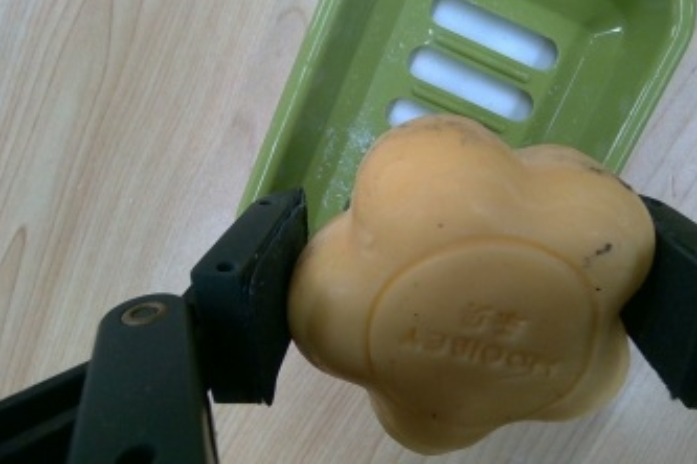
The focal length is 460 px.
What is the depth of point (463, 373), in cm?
6.6
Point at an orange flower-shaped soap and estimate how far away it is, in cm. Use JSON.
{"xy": [476, 297], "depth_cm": 6.1}
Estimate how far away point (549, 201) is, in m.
0.06
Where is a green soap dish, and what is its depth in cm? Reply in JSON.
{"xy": [633, 34], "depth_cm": 12.8}
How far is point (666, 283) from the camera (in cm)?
7.1
